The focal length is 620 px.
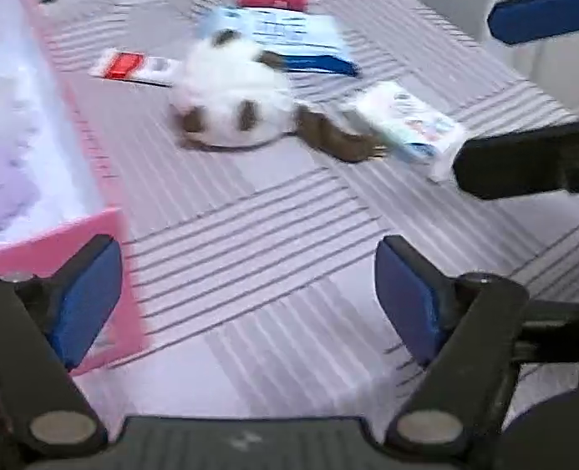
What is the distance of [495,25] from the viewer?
219 millimetres

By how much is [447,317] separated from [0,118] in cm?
36.1

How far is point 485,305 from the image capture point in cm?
9.9

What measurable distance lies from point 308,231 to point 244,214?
4.1cm

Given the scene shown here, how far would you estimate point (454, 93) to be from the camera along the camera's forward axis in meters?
0.476

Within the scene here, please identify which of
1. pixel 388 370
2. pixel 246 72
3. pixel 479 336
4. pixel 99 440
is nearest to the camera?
pixel 99 440

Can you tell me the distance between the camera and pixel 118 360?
0.312m

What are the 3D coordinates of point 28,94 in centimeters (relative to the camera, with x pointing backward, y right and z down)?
(-42.8, -19.4, -10.0)

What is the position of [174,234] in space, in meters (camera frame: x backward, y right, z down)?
(-0.374, -0.069, 0.000)

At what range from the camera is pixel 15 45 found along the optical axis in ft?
1.442

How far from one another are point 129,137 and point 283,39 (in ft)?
0.478

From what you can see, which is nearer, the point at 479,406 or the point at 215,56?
the point at 479,406

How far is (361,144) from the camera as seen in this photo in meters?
0.421

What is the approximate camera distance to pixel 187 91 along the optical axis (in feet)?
1.290

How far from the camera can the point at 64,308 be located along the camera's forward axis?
4.41 inches

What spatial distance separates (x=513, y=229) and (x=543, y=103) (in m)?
0.154

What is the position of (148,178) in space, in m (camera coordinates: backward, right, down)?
(-0.403, -0.093, -0.036)

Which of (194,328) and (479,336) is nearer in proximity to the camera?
(479,336)

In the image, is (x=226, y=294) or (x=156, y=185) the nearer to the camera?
(x=226, y=294)

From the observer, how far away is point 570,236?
37.5cm

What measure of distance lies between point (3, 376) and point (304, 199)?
330 mm

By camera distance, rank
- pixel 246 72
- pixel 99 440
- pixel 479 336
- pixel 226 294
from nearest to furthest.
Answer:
pixel 99 440 → pixel 479 336 → pixel 226 294 → pixel 246 72

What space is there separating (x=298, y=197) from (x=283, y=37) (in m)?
0.152
